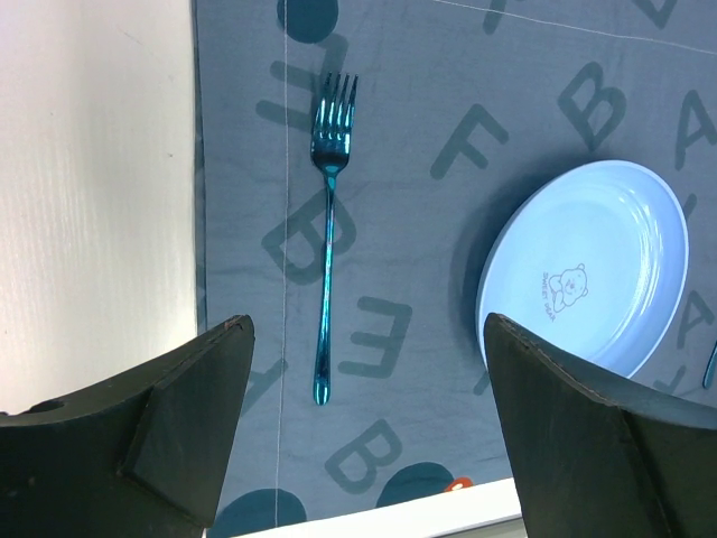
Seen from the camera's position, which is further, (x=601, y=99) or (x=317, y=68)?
(x=601, y=99)

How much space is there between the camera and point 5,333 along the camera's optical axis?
23.5 cm

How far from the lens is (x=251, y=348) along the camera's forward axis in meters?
0.152

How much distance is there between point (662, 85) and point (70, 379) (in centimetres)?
45.8

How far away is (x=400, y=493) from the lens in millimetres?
348

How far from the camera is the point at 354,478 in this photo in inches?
13.00

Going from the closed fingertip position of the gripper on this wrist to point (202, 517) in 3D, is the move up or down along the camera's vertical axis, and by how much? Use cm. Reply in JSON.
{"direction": "down", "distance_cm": 4.1}

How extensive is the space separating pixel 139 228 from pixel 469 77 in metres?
0.222

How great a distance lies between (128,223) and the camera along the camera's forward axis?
0.241 meters

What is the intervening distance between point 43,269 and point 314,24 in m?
0.201

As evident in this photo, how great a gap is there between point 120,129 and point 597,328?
1.245 feet

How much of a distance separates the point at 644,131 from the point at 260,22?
29.6 cm

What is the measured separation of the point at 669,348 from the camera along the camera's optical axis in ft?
1.363

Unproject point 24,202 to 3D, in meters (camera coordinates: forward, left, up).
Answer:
(0.223, 0.175, 0.035)

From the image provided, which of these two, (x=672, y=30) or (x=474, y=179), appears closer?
(x=474, y=179)

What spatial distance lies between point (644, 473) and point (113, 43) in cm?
27.0

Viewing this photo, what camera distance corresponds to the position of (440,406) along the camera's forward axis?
1.117ft

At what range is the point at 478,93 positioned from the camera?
11.29 inches

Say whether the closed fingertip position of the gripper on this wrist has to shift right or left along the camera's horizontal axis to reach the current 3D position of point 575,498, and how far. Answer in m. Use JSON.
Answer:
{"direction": "right", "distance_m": 0.040}

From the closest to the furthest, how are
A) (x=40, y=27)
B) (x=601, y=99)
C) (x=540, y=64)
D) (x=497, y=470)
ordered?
(x=40, y=27) → (x=540, y=64) → (x=601, y=99) → (x=497, y=470)

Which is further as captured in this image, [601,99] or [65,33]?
[601,99]

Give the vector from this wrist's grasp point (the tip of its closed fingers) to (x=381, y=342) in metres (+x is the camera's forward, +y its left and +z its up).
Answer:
(0.160, -0.011, -0.032)

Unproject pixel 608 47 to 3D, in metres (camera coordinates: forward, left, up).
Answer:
(0.311, -0.176, 0.159)

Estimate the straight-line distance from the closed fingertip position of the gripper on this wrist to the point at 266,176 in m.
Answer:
0.143

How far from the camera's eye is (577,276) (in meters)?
0.349

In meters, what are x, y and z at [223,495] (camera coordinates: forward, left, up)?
(0.298, 0.097, -0.155)

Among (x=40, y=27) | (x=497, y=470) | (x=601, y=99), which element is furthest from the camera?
(x=497, y=470)
